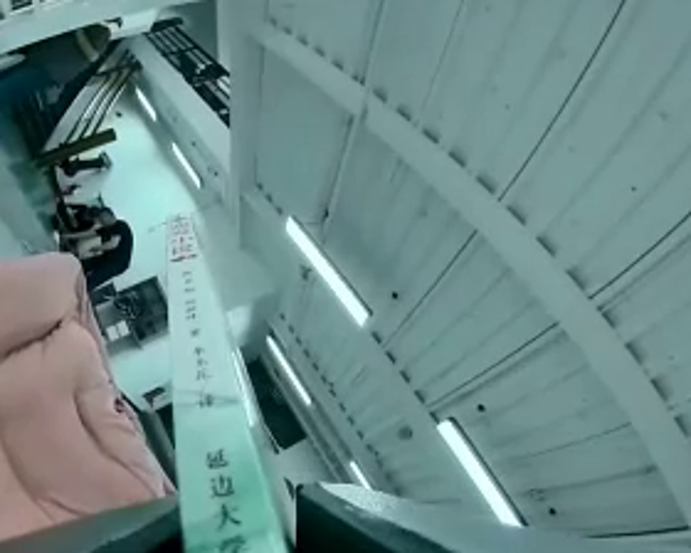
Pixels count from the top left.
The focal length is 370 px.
Input: Which of the spot at [28, 386] and the spot at [322, 255] is the camera farther from?
Output: the spot at [322, 255]
Input: What's the range from the camera to the spot at [351, 225]?
Output: 3.42 m
Input: Depth estimate for the spot at [423, 188], please.
Output: 2.59 m
Input: Less than 4.2 m between the lens and the spot at [425, 75]?
Output: yes
Input: I'd like the distance from the camera to the spot at [250, 299].
Output: 4.54 m
Input: Is distance camera to the spot at [433, 445] smaller than 2 m?
Output: no
